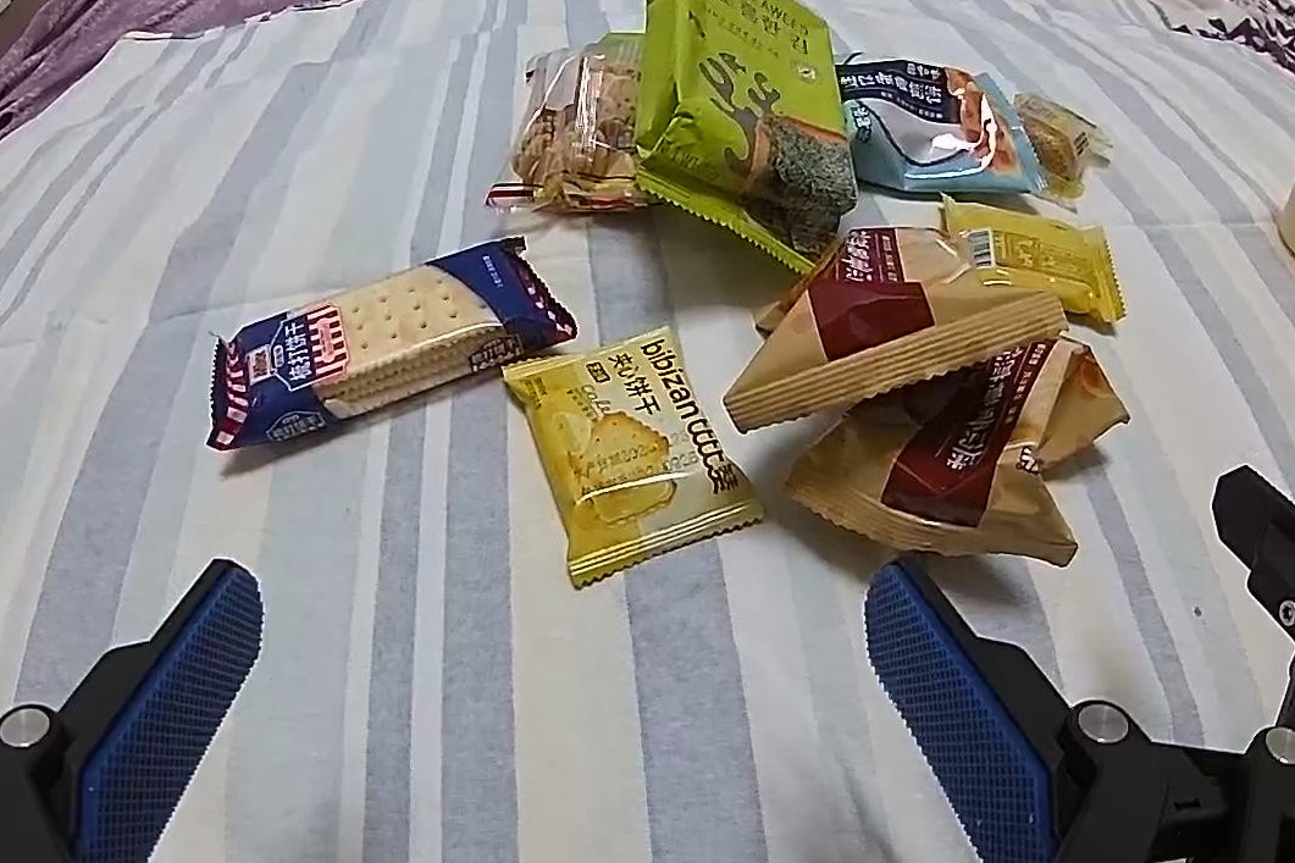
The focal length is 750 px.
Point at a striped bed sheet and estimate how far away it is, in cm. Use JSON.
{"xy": [320, 778], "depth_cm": 16.5}
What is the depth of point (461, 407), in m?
0.24
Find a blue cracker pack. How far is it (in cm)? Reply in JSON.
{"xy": [389, 338], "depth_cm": 23.8}
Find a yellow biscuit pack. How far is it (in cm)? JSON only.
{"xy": [634, 460], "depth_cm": 20.8}
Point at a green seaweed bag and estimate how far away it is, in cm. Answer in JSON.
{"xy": [736, 94], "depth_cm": 24.3}
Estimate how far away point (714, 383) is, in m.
0.24
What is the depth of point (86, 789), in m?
0.06
